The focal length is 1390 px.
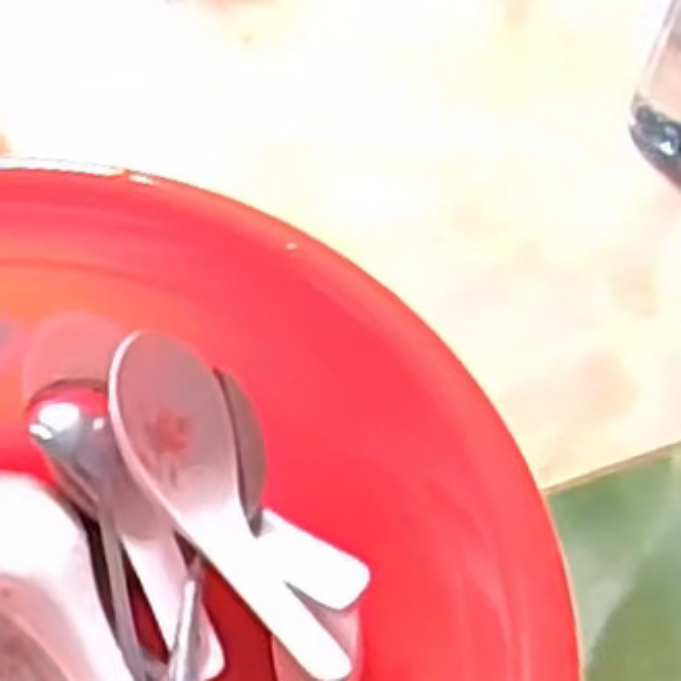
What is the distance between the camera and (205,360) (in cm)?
46.5

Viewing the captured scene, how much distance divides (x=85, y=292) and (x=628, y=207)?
24.5 centimetres

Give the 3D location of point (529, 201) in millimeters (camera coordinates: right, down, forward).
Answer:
(80, -59, 589)

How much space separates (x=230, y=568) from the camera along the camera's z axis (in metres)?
0.431

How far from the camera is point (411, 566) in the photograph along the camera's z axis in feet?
1.381

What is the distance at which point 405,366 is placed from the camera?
42.3 cm

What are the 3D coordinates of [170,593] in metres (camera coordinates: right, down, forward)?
(-0.054, 0.079, 0.439)

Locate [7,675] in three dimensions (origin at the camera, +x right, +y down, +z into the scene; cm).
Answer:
(-10.5, 10.5, 43.7)

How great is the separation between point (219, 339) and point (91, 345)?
0.045 m

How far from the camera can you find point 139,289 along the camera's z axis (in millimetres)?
461

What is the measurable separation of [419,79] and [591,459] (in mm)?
214

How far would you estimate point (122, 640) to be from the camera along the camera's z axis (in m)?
0.429

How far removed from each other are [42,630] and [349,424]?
0.113 m

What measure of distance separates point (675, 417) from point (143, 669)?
0.227m

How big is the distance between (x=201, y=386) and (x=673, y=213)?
0.240 metres

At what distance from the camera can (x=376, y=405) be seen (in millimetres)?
431

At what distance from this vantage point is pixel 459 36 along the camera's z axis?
0.642 meters

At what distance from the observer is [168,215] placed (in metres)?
0.448
